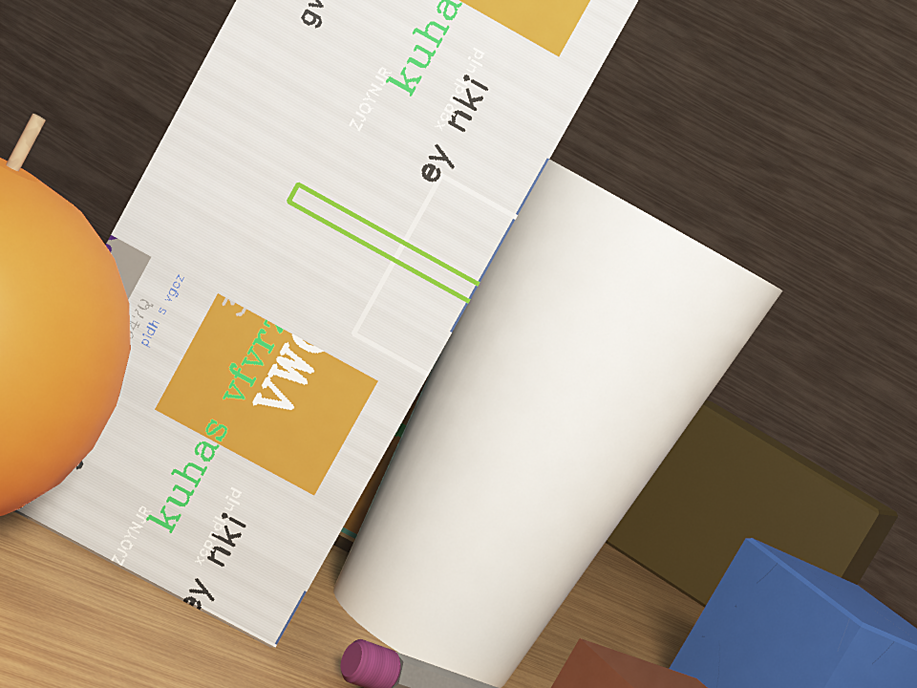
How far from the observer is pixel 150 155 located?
3162mm

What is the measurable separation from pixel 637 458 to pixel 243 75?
12.7 centimetres

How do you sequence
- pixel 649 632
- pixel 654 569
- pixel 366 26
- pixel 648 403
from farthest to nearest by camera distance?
pixel 654 569 > pixel 649 632 > pixel 648 403 > pixel 366 26

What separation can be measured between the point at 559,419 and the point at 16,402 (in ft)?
0.460

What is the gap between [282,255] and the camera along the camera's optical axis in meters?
0.361

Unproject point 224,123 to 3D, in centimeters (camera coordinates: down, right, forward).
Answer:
(-4.3, -4.6, 35.8)

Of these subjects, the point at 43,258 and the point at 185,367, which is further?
the point at 185,367

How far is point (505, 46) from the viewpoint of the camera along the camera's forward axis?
357 millimetres

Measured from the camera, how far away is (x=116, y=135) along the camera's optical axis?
3.176 m

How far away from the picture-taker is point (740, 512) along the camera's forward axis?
673mm

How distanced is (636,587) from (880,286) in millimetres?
2330

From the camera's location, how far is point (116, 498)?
36.7cm

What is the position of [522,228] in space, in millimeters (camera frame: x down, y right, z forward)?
(-26, 14, 411)

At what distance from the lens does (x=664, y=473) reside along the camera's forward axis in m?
0.686

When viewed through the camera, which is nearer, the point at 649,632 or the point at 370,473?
the point at 370,473

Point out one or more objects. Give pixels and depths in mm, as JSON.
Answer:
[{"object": "block", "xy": [743, 500], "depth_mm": 673}]

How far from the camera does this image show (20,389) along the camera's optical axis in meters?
0.300
